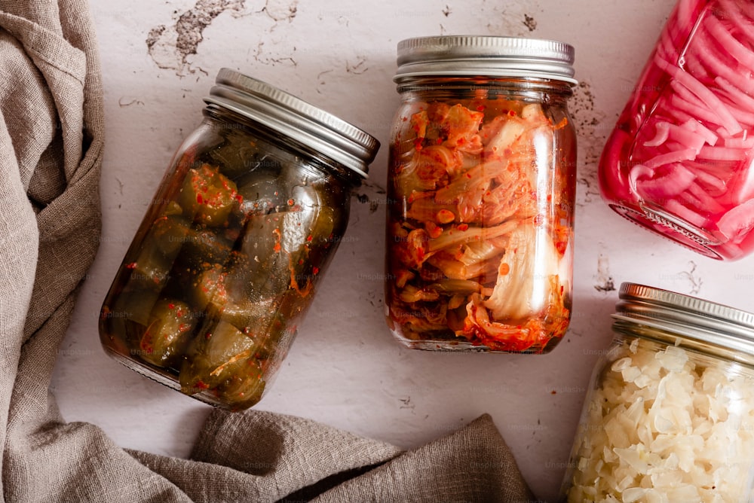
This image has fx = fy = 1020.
[INFO] the surface at column 229, row 178 depth estimate: 16.7 inches.
[INFO] true distance the glass jar at column 235, row 243 to the silver metal lid at column 485, row 58: 5.0 inches.
[INFO] the silver metal lid at column 485, row 58 distance from lens: 16.4 inches.
[INFO] the glass jar at column 235, row 243 range from camera: 16.6 inches.
[INFO] measured distance the surface at column 87, row 99 to the surface at column 344, row 94: 4.6 inches.
[INFO] d(the surface at column 229, row 178, the surface at column 33, row 311): 4.7 inches.
[INFO] viewer distance to the surface at column 344, row 94: 18.7 inches.
